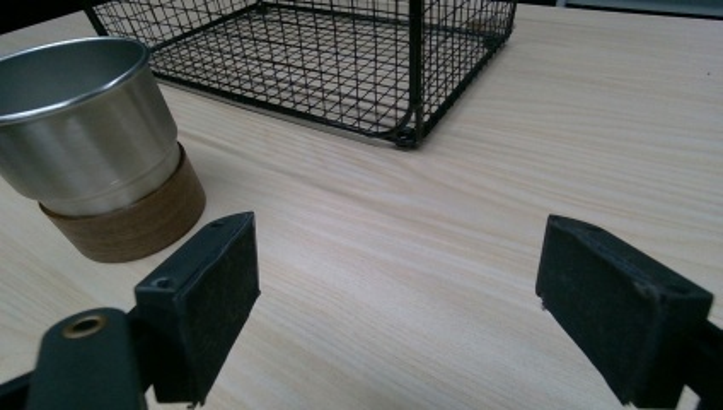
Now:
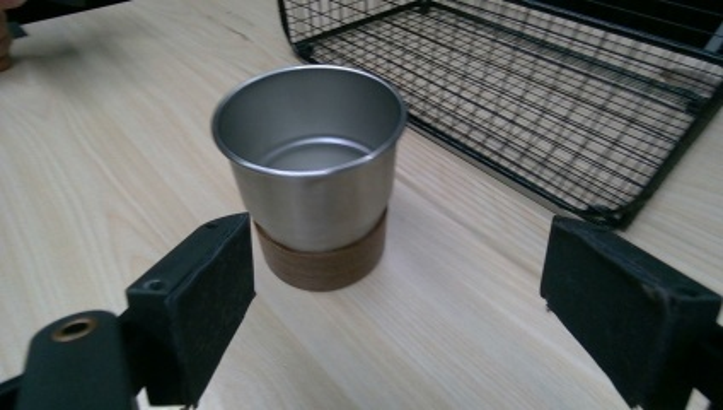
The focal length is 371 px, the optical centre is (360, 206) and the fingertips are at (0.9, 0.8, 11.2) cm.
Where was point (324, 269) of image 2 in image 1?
[123, 231]
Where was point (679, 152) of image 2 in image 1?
[472, 75]
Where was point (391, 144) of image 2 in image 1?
[131, 72]
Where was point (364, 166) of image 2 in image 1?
[106, 93]
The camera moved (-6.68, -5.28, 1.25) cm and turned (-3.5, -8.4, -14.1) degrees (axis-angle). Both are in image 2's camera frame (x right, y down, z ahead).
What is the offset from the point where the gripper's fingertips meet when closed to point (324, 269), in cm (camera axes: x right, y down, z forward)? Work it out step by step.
Match in image 1: (123, 231)
Lens distortion: small
With the camera's turn undone = (123, 231) rotated by (3.5, 8.4, 14.1) degrees = (196, 160)
Shift in x = 196 - 324 = -128 px
Pixels from centre = 196 - 360 = -164 px
Depth = (focal length × move right - pixels from centre × move ahead) / shift = (371 × (-6.68) - (-164) × 1.25) / (-128) = (-2478.28 - (-205)) / (-128) = -2273.28 / (-128) = 17.8 cm
Right of the camera = (x - centre x) × depth / focal length = (324 - 360) × 17.8 / 371 = -1.7 cm
Down from the camera = (y - centre y) × depth / focal length = (269 - 206) × 17.8 / 371 = 3.0 cm
Offset = (right, down, depth) - fingertips = (-1.7, 3.0, 17.8) - (0.9, 0.8, 11.2) = (-2.6, 2.2, 6.6) cm
Is that point where the fingertips would close? no
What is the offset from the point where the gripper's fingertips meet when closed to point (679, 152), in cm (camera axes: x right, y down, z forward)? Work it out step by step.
Match in image 1: (472, 75)
Lens distortion: small
With the camera's turn undone = (472, 75) rotated by (3.5, 8.4, 14.1) degrees = (572, 81)
Shift in x = 572 - 679 = -107 px
Pixels from centre = 572 - 360 = 212 px
Depth = (focal length × move right - pixels from centre × move ahead) / shift = (371 × (-6.68) - 212 × 1.25) / (-107) = (-2478.28 - 265) / (-107) = -2743.28 / (-107) = 25.6 cm
Right of the camera ≈ 22.3 cm
Down from the camera ≈ -3.7 cm
Offset = (right, down, depth) - fingertips = (22.3, -3.7, 25.6) - (0.9, 0.8, 11.2) = (21.4, -4.5, 14.4) cm
Is that point where the fingertips would close? no
